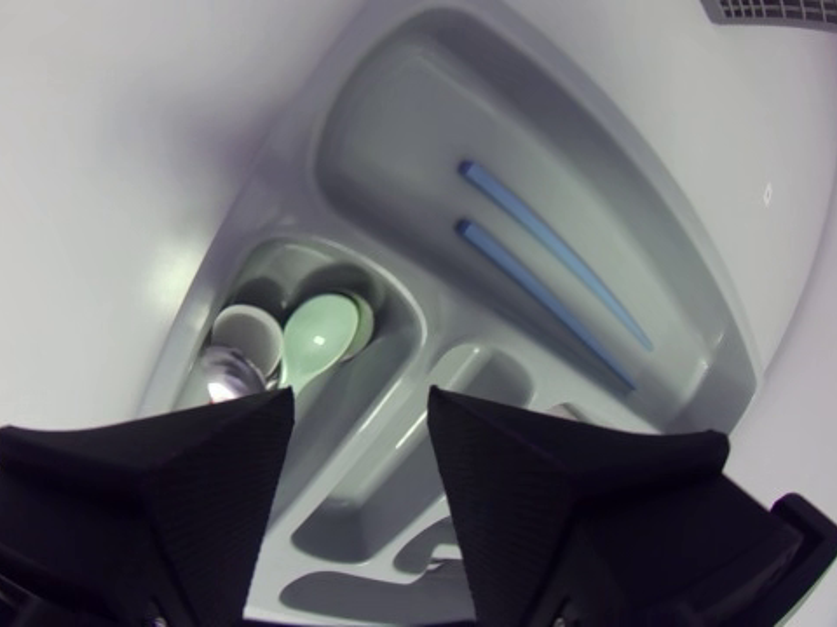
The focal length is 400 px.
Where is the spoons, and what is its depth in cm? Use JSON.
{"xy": [295, 340], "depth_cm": 14.2}
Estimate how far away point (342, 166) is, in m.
0.131
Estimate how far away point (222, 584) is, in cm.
6.3
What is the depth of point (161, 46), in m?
0.104
